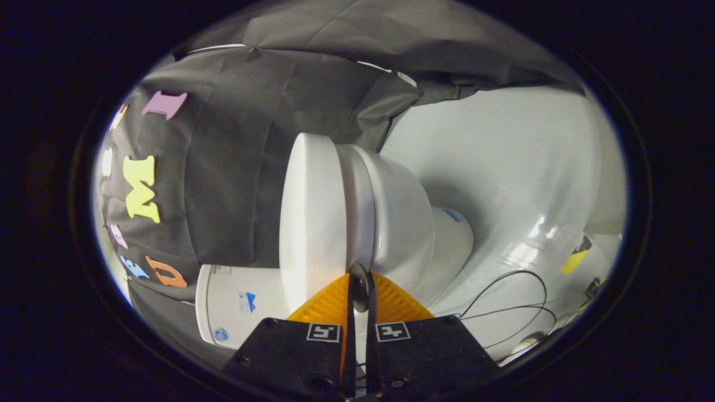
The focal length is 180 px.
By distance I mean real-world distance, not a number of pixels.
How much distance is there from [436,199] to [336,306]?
540mm

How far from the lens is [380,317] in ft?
0.260

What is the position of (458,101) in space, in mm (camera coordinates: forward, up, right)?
(488, 435, 356)

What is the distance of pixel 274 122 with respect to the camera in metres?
0.719

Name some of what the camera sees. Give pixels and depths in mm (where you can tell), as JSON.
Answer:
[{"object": "thin black cable", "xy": [505, 310]}, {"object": "glossy white floor", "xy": [514, 185], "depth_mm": 319}, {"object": "tank", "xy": [234, 305], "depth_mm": 309}, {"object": "seat", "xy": [357, 213]}, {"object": "bowl", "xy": [405, 223]}]

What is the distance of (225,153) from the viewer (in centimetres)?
63.5

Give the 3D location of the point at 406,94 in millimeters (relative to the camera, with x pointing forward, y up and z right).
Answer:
(692, 603, 211)

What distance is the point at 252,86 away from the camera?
524 millimetres

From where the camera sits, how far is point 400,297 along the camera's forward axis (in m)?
0.099

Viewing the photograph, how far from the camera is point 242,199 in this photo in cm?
77.4

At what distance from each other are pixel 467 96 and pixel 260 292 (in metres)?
0.992

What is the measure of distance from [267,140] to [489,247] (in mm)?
1000

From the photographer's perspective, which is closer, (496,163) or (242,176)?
(496,163)

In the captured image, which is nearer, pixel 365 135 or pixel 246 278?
pixel 246 278

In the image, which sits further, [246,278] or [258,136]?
[258,136]

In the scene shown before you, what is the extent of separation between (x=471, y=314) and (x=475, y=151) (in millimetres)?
532

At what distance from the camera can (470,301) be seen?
346 mm

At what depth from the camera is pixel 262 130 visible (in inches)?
27.72
